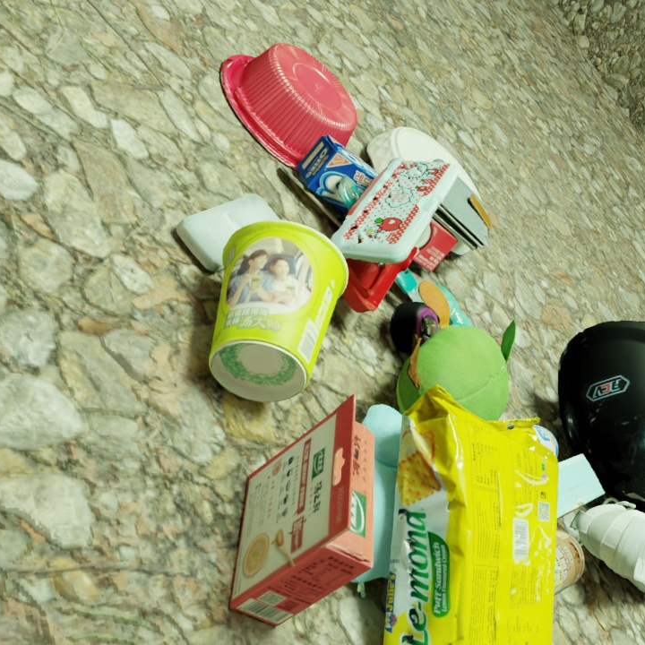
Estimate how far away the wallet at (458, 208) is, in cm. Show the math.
Edges: (444, 197), (487, 243)
True span ≈ 8.1 cm
Span in pixels = √((487 − 444)² + (243 − 197)²) = 63 px
Focal length ≈ 820 px
Distance = focal length × true span / span in pixels = 820 × 8.1 / 63 = 105.4 cm
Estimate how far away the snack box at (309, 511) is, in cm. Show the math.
Edges: (353, 396), (232, 609)
True span ≈ 17.0 cm
Span in pixels = √((353 − 232)² + (609 − 396)²) = 245 px
Distance = focal length × true span / span in pixels = 820 × 17.0 / 245 = 56.9 cm
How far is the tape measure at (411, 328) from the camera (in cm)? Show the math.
Edges: (409, 301), (409, 354)
True span ≈ 5.7 cm
Span in pixels = 354 − 301 = 53 px
Distance = focal length × true span / span in pixels = 820 × 5.7 / 53 = 88.2 cm
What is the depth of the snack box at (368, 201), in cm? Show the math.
Edges: (297, 167), (444, 200)
True span ≈ 18.0 cm
Span in pixels = √((444 − 297)² + (200 − 167)²) = 151 px
Distance = focal length × true span / span in pixels = 820 × 18.0 / 151 = 97.7 cm
